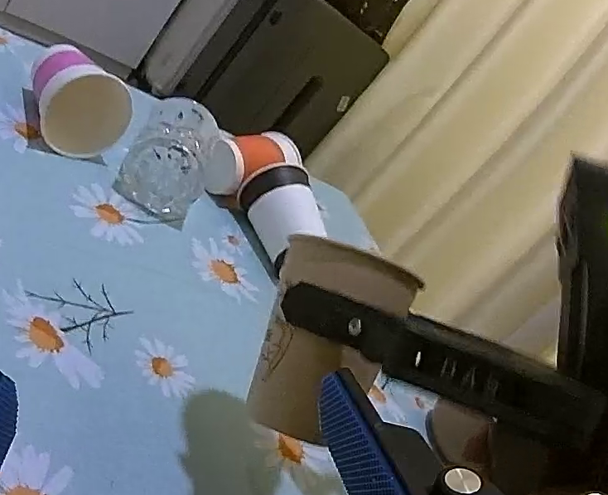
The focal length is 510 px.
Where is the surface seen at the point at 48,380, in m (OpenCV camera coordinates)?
(-0.125, 0.068, 0.227)

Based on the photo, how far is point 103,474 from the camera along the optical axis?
21.3cm

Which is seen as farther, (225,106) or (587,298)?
(225,106)

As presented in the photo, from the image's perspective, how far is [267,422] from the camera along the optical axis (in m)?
0.223

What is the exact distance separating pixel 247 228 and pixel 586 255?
14.47 inches

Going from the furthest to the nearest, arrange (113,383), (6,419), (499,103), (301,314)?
1. (499,103)
2. (113,383)
3. (301,314)
4. (6,419)

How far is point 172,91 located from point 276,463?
55.67 inches

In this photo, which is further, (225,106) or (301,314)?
(225,106)

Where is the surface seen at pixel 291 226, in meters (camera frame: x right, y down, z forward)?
(-0.011, -0.018, 0.458)

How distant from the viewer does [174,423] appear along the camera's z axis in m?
0.269

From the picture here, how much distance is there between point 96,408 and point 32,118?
0.263 meters

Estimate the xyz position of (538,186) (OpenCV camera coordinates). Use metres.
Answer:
(0.537, -0.130, 1.063)

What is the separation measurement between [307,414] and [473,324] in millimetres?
944

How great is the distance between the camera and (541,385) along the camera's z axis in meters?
0.151

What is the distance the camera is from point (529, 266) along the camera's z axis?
1006 millimetres

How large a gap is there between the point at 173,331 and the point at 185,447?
0.085m

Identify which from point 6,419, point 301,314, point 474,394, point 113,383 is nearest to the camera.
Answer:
point 6,419

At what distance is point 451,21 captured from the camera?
4.233ft

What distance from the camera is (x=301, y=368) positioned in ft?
0.721

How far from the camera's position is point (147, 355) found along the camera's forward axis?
291 millimetres

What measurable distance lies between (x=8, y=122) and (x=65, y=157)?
5.6 centimetres

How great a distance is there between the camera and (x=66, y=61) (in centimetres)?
35.6

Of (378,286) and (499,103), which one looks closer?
(378,286)
